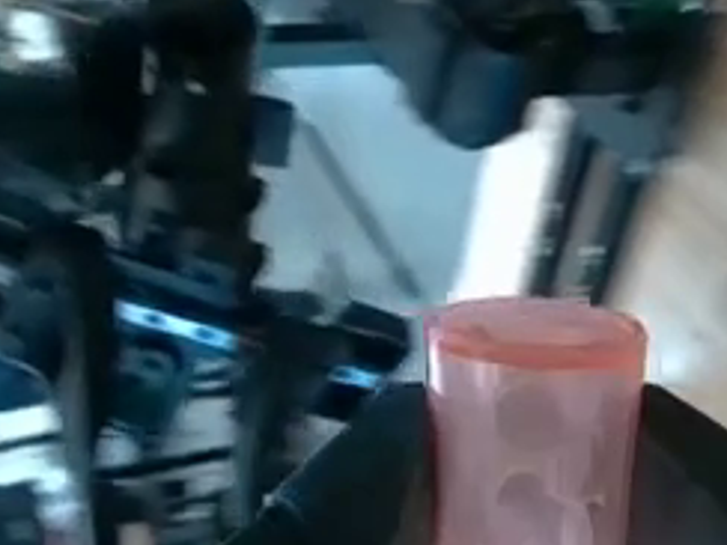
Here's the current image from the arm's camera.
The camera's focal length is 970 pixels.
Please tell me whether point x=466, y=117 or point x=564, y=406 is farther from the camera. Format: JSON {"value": "point x=466, y=117"}
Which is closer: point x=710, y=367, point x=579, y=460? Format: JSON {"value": "point x=579, y=460"}
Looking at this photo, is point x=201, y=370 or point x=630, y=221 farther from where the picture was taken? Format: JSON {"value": "point x=630, y=221"}
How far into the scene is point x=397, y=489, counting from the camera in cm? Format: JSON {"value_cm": 7.8}
